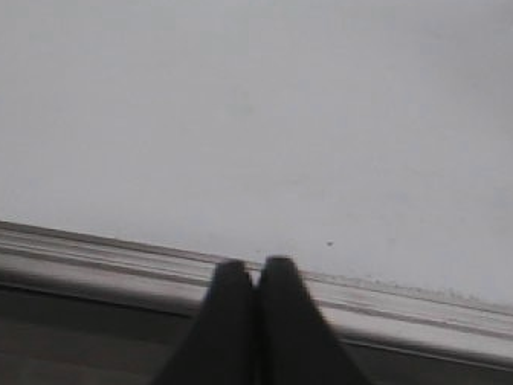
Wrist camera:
To point the jaws dead-on at the whiteboard seen at (x=321, y=12), how much should they move horizontally and vertically in the gripper frame? Answer in cm. Return JSON. Positive means right and down. -> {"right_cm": 2.9, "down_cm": -0.4}
Going 26 cm along the direction the fingers point: short of the whiteboard seen at (x=321, y=12) still? Return JSON. -> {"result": false}
